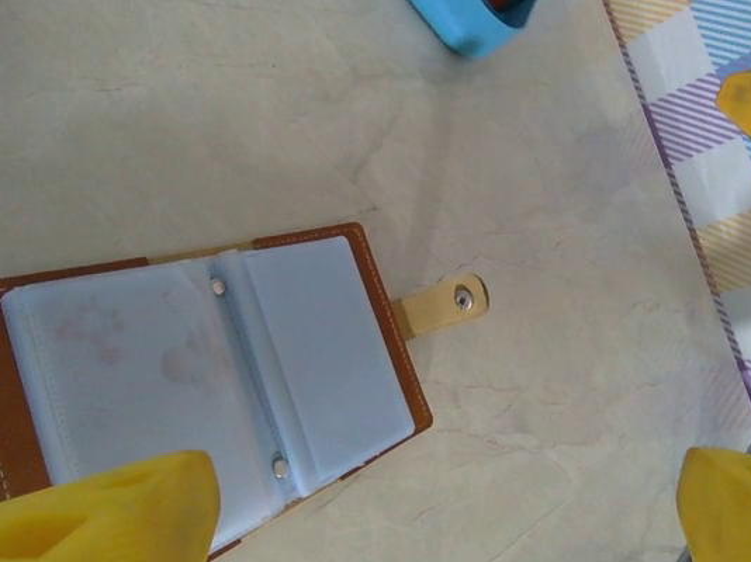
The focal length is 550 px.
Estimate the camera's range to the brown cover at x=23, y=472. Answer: Approximately 5.9 inches.
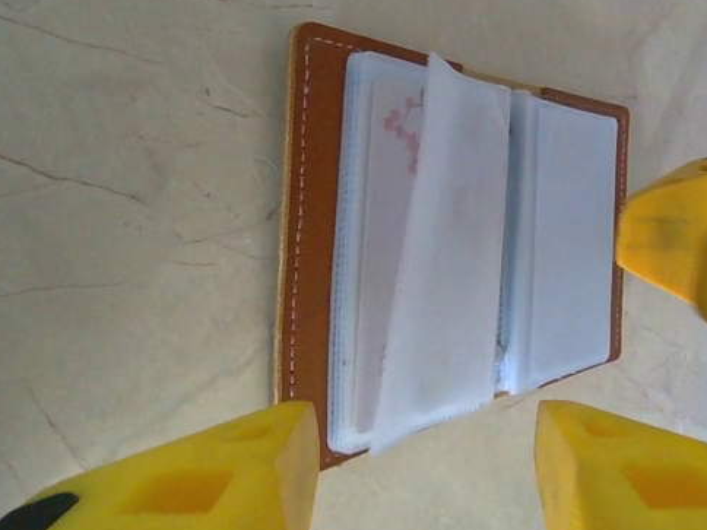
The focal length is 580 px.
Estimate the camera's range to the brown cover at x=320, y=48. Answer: Approximately 5.0 inches.
